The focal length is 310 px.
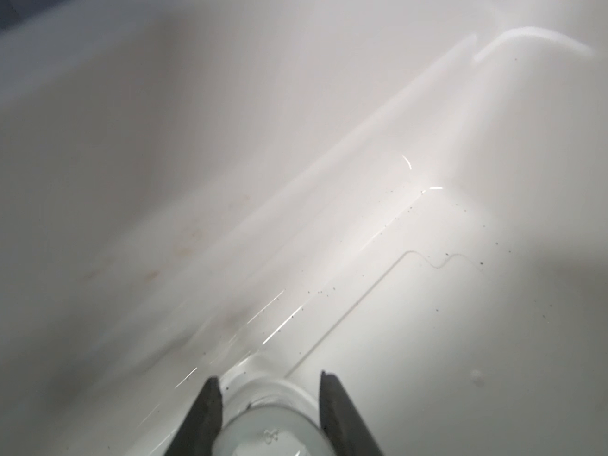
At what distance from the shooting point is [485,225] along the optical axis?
218 mm

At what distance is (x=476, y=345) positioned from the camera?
19.0 cm

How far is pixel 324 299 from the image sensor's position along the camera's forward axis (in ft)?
0.625

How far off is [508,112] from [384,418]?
6.17 inches

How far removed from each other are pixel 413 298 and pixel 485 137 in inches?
3.68

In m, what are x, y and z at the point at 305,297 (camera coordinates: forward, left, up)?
(0.188, 0.000, -0.038)

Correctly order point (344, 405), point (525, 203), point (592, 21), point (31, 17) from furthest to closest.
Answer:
point (525, 203) > point (31, 17) > point (592, 21) > point (344, 405)

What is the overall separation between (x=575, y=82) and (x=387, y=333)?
0.455 ft

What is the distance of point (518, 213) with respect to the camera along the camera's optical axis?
0.203 metres

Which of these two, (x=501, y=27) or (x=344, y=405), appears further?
(x=501, y=27)

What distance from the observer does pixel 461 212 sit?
22.1 centimetres

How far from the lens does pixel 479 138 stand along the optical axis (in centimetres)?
18.3

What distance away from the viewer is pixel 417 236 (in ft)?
0.695

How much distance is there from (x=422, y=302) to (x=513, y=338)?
2.02 inches

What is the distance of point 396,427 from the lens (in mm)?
171

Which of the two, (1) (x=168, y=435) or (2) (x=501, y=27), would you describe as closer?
(2) (x=501, y=27)

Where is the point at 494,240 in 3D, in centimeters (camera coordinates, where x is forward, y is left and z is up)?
(21.6, -12.1, -0.7)

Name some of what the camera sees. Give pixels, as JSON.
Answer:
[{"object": "small clear glass vessel", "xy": [272, 442]}]
